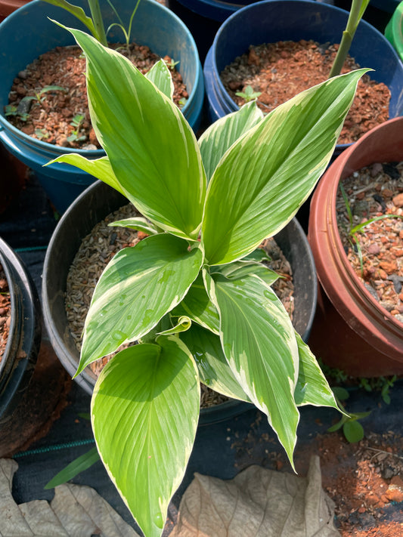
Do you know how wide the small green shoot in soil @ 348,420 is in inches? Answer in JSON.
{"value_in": 2.3}
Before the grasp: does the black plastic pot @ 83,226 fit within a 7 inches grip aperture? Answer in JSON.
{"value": false}
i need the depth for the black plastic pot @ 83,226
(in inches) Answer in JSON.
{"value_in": 24.1}
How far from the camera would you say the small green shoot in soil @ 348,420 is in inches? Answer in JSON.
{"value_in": 28.5}
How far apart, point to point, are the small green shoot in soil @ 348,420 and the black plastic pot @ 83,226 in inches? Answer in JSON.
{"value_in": 16.4}
